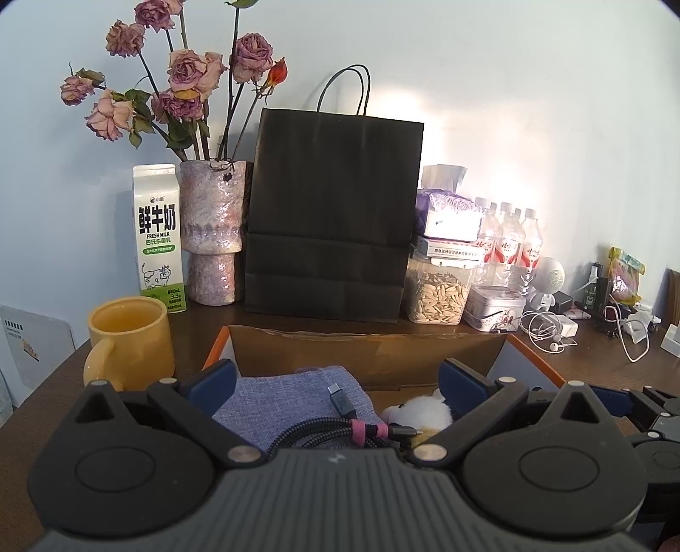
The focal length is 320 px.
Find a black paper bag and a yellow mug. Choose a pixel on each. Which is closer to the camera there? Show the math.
Black paper bag: pixel (336, 181), depth ≈ 45.8 cm
Yellow mug: pixel (131, 353), depth ≈ 25.5 cm
Depths: 25.5 < 45.8
Answer: yellow mug
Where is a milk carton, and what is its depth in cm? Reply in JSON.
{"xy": [154, 183], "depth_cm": 39.0}
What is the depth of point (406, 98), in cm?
50.9
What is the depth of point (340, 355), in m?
0.323
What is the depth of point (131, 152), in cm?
51.2
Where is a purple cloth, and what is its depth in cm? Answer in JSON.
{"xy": [263, 407], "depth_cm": 20.5}
